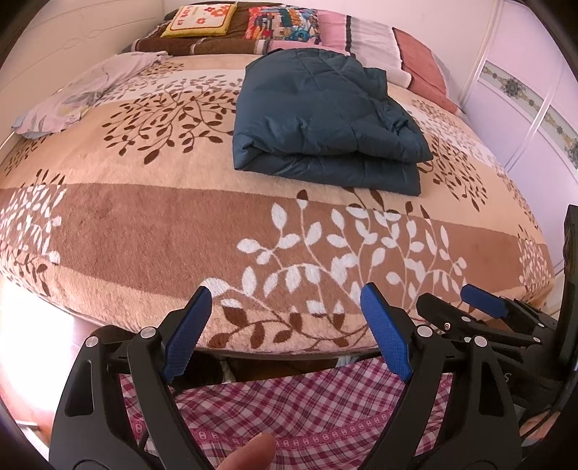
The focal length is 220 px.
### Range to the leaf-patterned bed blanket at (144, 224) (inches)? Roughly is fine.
Estimated at 9 in.

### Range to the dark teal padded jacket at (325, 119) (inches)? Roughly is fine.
Estimated at 9 in.

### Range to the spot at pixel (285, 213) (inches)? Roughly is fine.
Estimated at 10 in.

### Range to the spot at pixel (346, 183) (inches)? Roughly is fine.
Estimated at 11 in.

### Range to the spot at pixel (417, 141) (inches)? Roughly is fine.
Estimated at 10 in.

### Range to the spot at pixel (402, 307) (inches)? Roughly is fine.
Estimated at 9 in.

